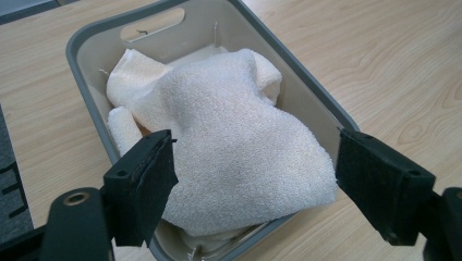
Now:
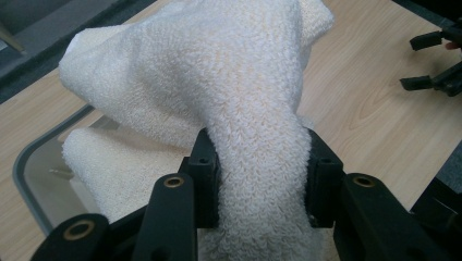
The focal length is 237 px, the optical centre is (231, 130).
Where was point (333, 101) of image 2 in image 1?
[423, 76]
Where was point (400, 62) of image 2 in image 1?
out of view
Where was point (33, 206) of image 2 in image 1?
[83, 84]
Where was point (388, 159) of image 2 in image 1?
out of view
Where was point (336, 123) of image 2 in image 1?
[426, 98]
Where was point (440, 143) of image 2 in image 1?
out of view
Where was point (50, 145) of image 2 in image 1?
[111, 36]
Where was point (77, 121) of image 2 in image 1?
[148, 16]
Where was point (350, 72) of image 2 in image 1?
[443, 52]
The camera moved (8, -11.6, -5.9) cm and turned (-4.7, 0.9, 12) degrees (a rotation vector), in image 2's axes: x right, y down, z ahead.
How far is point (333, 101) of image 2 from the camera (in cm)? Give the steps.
Match in image 1: (423, 76)
Lens distortion: small
Corrected for the turn = (423, 76) rotated by (4.7, -0.9, -12) degrees = (405, 17)
Disparity in y = 17 − 101 = -84 px
Pixels from centre = 17 − 130 = -113 px
Depth = (focal length × move down − pixels from centre × move ahead) / disparity = (237 × (-11.6) − (-113) × (-5.9)) / (-84) = (-2749.2 − 666.7) / (-84) = -3415.9 / (-84) = 40.7 cm
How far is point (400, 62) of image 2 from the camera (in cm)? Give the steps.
Match in image 1: out of view, so can't triangulate
Estimated depth ≈ 42.8 cm
